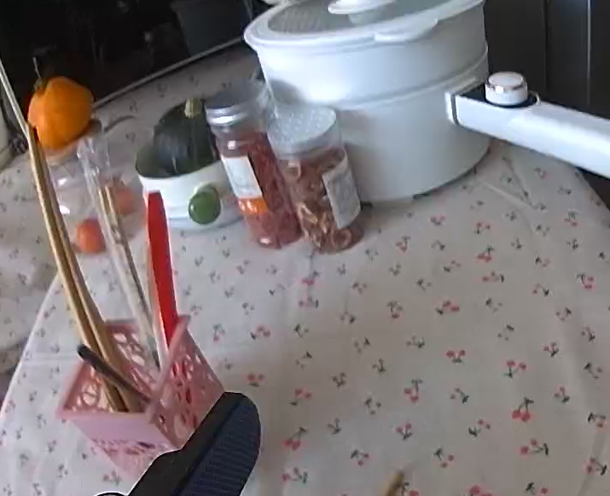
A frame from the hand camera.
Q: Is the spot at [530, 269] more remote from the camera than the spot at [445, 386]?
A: yes
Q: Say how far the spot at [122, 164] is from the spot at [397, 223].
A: approximately 12.9 inches
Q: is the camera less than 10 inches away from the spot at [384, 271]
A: no
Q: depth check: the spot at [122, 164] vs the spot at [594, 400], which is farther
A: the spot at [122, 164]
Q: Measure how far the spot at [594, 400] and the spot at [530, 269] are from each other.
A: approximately 5.2 inches
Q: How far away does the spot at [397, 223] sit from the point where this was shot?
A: approximately 18.9 inches
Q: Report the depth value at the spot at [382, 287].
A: approximately 16.7 inches
